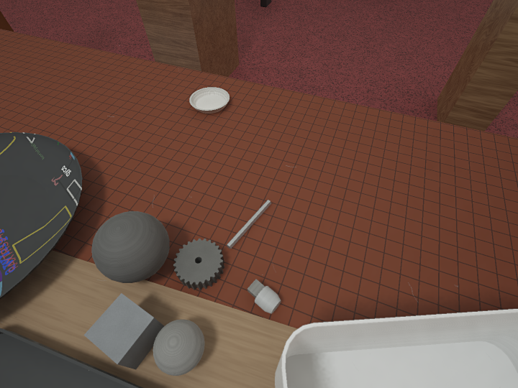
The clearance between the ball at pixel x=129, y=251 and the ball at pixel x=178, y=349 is 1.8 inches.
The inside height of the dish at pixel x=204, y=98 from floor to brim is 0.4 inches.
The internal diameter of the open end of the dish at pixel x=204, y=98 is 2.3 inches.
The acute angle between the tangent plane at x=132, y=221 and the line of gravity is 68 degrees.
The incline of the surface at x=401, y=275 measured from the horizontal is 0 degrees.
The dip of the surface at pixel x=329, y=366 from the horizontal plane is 0 degrees.
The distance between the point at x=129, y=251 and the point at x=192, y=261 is 2.4 inches.
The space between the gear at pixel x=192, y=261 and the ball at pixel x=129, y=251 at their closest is 0.3 inches.
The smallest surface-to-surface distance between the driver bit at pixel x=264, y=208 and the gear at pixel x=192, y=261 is 0.4 inches.
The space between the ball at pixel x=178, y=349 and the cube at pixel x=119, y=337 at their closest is 0.2 inches.
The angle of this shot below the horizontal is 53 degrees.
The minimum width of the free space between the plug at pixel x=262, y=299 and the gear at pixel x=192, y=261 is 1.3 inches.
